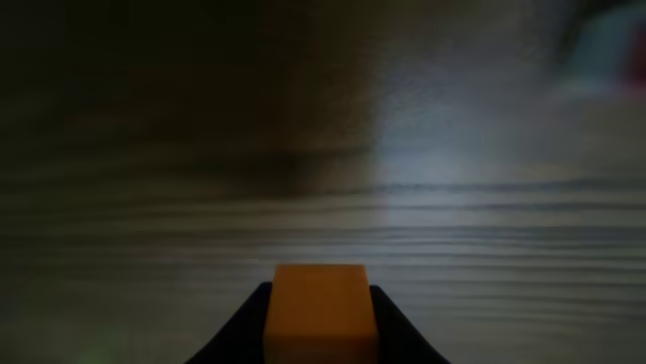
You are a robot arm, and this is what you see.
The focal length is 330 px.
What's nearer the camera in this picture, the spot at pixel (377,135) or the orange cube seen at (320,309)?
The orange cube seen at (320,309)

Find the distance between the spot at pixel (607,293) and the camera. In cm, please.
16.5 centimeters

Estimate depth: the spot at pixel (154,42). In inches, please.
4.9 inches

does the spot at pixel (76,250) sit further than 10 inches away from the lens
No

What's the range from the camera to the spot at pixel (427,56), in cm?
12.7 centimeters

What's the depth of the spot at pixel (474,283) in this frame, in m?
0.162 meters

